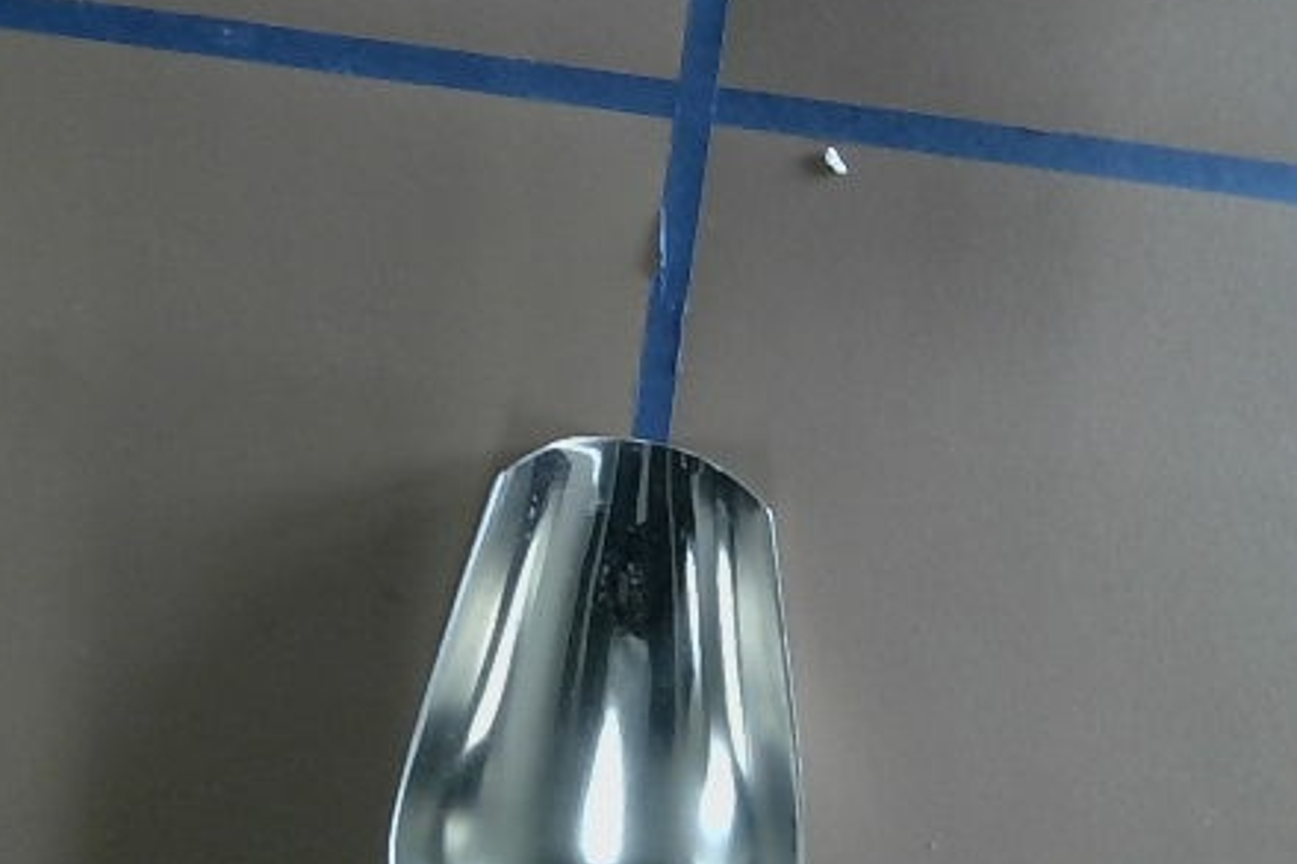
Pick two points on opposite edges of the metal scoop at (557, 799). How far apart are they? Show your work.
True size ≈ 9.7 cm
Edges: (399, 799), (797, 799)
Size in pixels = 797 - 399 = 398 px
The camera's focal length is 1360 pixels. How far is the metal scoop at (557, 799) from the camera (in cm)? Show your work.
Distance = focal length * true size / size in pixels = 1360 * 9.7 / 398 = 33.1 cm
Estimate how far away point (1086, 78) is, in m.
0.360
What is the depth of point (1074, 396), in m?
0.362
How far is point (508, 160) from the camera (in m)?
0.358
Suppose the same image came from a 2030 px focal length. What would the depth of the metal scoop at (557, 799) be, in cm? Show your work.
Distance = focal length * true size / size in pixels = 2030 * 9.7 / 398 = 49.5 cm
